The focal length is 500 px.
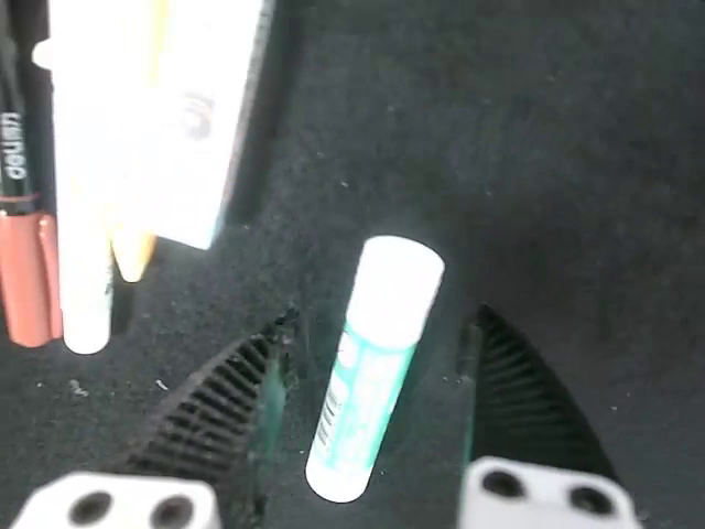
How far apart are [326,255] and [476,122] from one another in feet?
0.162

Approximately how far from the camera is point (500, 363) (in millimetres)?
106

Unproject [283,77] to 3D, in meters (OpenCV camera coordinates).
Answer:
(-0.014, -0.040, 0.113)

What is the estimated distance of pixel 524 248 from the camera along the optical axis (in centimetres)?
13.0

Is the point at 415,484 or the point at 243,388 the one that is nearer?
the point at 243,388

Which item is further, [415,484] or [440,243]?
[415,484]

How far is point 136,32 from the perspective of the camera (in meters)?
0.097

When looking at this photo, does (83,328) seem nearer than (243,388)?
No

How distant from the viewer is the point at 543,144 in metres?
0.118

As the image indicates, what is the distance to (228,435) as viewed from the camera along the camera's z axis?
9.0 centimetres

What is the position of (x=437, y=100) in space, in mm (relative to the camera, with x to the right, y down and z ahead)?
(21, -36, 114)

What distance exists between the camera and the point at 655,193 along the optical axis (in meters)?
0.122

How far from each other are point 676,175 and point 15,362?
0.618 ft

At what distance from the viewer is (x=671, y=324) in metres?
0.138

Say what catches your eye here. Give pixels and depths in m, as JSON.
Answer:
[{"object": "teal-and-white glue stick", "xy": [375, 365], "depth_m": 0.130}]

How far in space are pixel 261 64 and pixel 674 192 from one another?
0.335 ft

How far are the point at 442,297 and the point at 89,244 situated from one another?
0.091 m

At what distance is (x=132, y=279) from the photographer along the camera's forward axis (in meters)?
0.129
